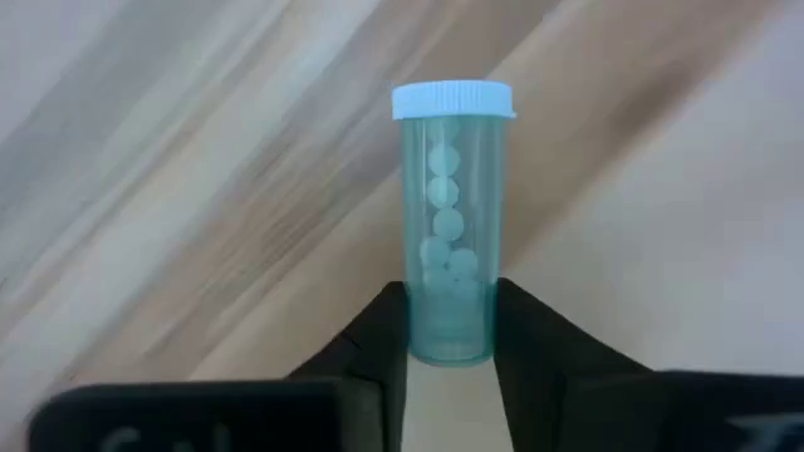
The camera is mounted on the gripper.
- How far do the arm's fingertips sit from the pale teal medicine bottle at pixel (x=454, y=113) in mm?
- The distance separating the pale teal medicine bottle from the fingertips is 49mm.
